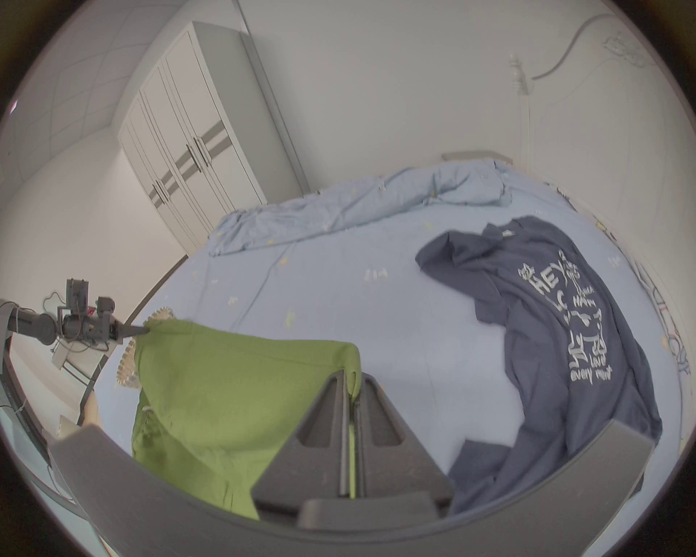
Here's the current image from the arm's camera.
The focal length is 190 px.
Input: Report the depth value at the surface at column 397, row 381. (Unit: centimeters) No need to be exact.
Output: The range from the camera to the surface at column 397, row 381 is 23cm.
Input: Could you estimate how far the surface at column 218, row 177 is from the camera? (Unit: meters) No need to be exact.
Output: Measured from the camera, the surface at column 218, row 177 is 1.08m away.
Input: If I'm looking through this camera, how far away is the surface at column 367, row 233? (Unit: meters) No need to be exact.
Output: The surface at column 367, row 233 has a depth from the camera of 0.54m.
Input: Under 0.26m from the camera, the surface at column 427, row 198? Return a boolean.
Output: False
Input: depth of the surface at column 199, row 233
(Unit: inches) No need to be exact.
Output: The z-distance from the camera to the surface at column 199, row 233 is 60in.
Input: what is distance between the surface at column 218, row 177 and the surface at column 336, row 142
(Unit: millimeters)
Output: The straight-line distance between the surface at column 218, row 177 and the surface at column 336, row 142 is 913mm.
